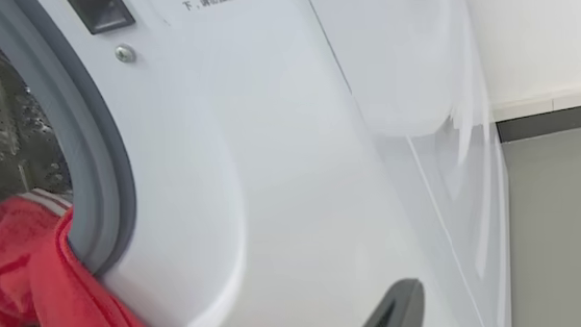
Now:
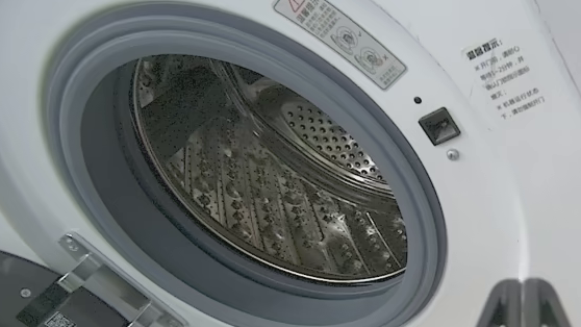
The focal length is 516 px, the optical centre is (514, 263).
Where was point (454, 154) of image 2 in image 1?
[127, 54]
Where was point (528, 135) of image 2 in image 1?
[228, 43]
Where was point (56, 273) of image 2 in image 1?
out of view
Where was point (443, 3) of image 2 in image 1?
out of view
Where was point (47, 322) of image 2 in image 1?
out of view
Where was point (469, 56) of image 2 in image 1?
out of view
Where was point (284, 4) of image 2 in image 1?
out of view
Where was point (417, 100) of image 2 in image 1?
out of view
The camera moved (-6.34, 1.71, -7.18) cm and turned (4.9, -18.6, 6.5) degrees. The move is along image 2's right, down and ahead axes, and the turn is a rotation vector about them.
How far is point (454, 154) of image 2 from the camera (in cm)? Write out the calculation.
Match in image 1: (127, 54)
Lens distortion: too large to triangulate
Depth ≈ 36.8 cm
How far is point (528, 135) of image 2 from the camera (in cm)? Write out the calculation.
Match in image 1: (228, 43)
Lens distortion: small
Without the rotation = (228, 43) rotated by (-4.9, 18.6, -6.5) degrees = (407, 135)
Parallax in x = 407 − 528 = -121 px
Pixels from centre = 407 − 514 = -107 px
Depth = (focal length × move right − pixels from centre × move ahead) ÷ parallax = (516 × (-6.34) − (-107) × (-7.18)) ÷ (-121) = (-3271.44 − 768.26) ÷ (-121) = -4039.7 ÷ (-121) = 33.4 cm
